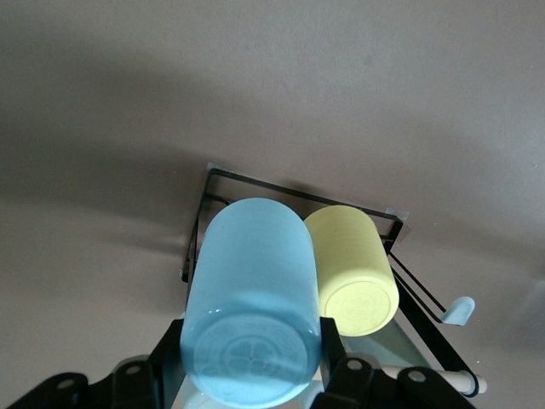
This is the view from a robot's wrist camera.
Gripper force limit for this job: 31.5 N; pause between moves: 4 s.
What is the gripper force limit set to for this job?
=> 31.5 N
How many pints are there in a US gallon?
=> There are 8 US pints in one US gallon.
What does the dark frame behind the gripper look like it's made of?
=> Thin black metal
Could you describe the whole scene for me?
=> A light blue cup and a yellow cup are seen from below, with a black wire rack around them. Dark gripper parts show along the bottom edge, and a plain greyish surface fills the background.
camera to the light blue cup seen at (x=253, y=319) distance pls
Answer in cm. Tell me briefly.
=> The depth of the light blue cup seen at (x=253, y=319) is 12.3 cm.
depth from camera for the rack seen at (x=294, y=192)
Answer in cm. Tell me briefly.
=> Looking through the camera, the rack seen at (x=294, y=192) is about 35.6 cm away.
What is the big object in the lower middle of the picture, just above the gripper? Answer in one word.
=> Cup
